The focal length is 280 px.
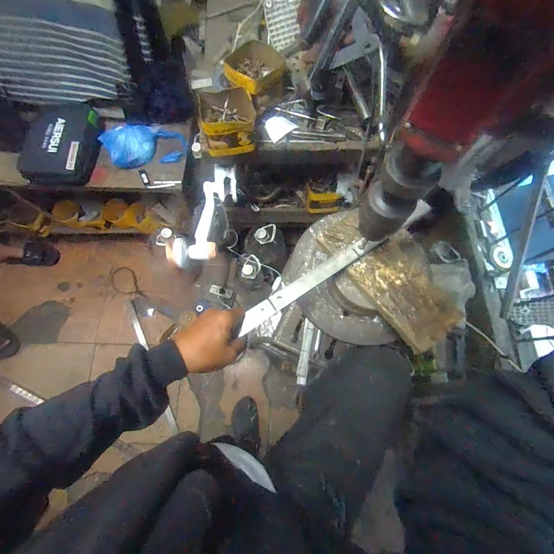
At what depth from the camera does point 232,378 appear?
50.44 inches

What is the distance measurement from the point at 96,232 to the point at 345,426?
1.359 meters

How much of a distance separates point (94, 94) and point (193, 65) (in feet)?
1.358

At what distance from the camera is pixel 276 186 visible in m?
1.086

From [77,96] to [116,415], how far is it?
133.7 cm

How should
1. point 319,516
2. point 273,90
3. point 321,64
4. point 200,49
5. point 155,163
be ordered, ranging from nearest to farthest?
point 319,516, point 321,64, point 273,90, point 155,163, point 200,49

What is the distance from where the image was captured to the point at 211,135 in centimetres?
64.5

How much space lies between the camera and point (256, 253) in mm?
1183

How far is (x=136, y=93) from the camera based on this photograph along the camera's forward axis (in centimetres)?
108.7

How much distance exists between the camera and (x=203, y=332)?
0.348 m

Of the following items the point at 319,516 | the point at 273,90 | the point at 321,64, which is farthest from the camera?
the point at 273,90

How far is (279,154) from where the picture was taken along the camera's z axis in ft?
3.356

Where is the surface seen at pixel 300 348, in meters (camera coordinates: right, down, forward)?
(0.070, 0.211, 0.842)

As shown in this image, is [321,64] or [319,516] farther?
[321,64]

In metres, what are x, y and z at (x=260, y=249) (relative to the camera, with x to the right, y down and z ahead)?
(-0.070, -0.115, 1.176)

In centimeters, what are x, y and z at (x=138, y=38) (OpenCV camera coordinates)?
(-50.3, -86.5, 102.6)

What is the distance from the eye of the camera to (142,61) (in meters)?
1.066

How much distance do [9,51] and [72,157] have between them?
0.456m

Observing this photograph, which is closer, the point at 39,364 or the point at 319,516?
the point at 319,516

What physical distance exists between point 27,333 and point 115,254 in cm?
49.7

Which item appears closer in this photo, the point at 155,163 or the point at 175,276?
the point at 155,163

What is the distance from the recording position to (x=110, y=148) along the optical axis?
3.363 feet

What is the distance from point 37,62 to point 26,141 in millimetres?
324
